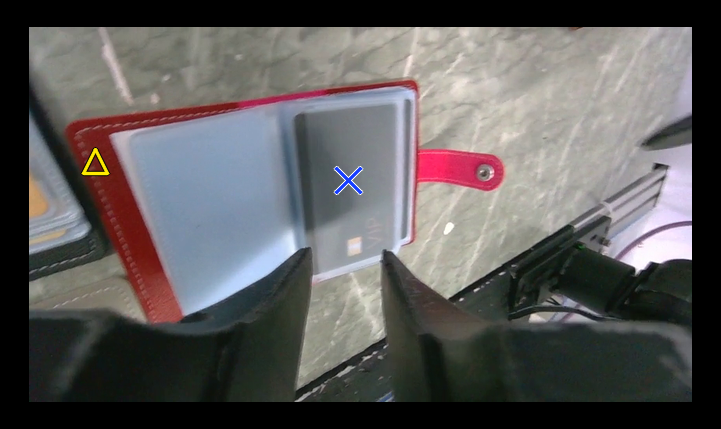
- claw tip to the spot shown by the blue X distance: 4.2 cm
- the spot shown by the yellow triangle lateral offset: 8.8 cm left
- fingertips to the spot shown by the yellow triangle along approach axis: 0.9 cm
